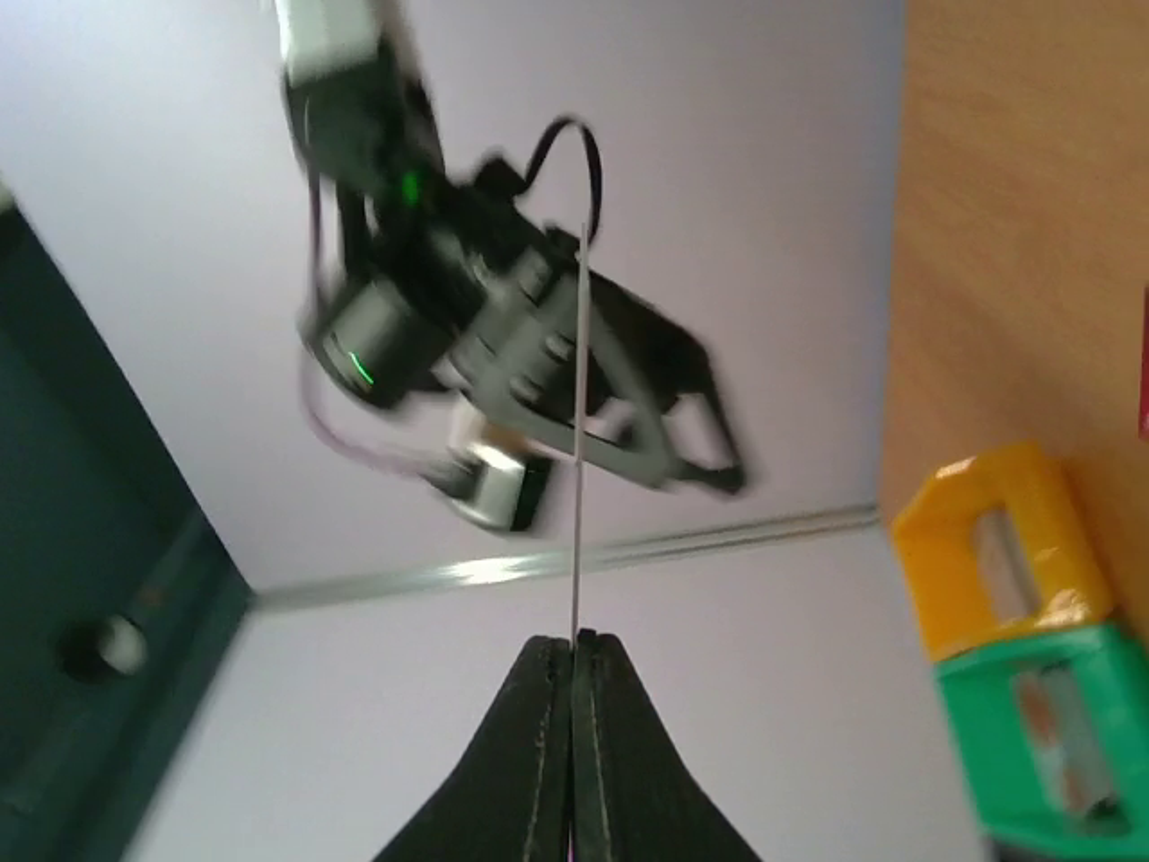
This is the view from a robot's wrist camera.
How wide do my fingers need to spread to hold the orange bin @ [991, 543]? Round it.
Roughly 12 cm
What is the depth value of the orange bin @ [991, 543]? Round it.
Roughly 55 cm
